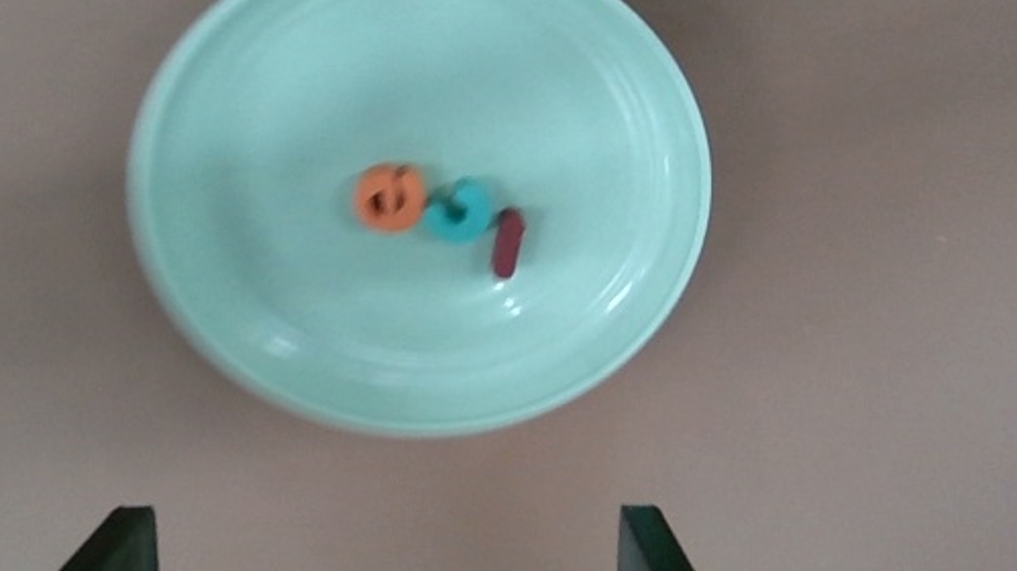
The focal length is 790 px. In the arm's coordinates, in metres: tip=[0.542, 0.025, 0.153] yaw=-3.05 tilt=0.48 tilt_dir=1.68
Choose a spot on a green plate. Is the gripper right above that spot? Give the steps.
Green plate: pixel (455, 54)
Where the gripper would land: (404, 186)
Error right in the image ≈ 0.018 m
Error up in the image ≈ 0.047 m
Image right, in the arm's axes = (cos(yaw), sin(yaw)) = (cos(-3.05), sin(-3.05)) = (-0.996, -0.091)
Image up, in the arm's axes = (-sin(yaw), cos(yaw)) = (0.091, -0.996)
Move = error right · image right + error up · image up = 0.018 · (-0.996, -0.091) + 0.047 · (0.091, -0.996) = (-0.014, -0.048) m
New position = tip + move = (0.542, 0.025) + (-0.014, -0.048) = (0.528, -0.023) m
Length of the move = √((-0.014)² + (-0.048)²) = 0.050 m
Lined up (within 0.02 m)? 0.050 ≥ 0.02, so no
